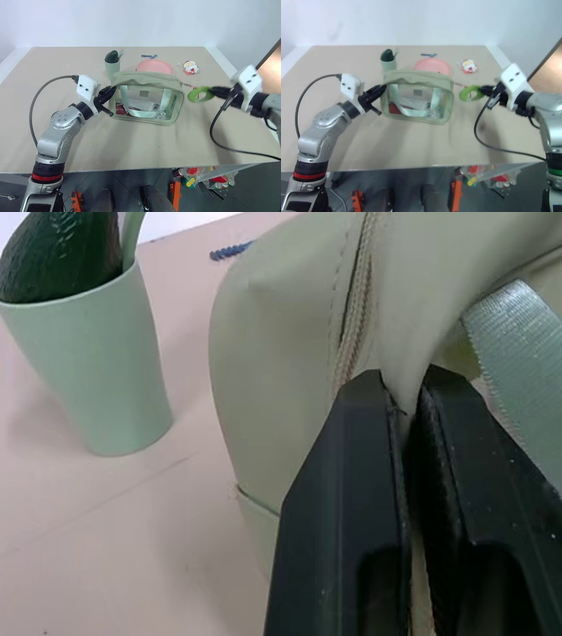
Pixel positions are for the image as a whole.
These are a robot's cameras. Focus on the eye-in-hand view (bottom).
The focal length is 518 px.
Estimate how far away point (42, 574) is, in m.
0.237
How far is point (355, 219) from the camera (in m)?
0.112
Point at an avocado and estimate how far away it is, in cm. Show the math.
Pixel: (59, 237)
Endpoints: (7, 242), (118, 234)
Apparent size = √((118 − 7)² + (242 − 234)²) = 111 px
True size ≈ 5.3 cm
Distance = focal length × true size ÷ apparent size = 518 × 5.3 ÷ 111 = 24.7 cm
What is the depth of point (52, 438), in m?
0.323
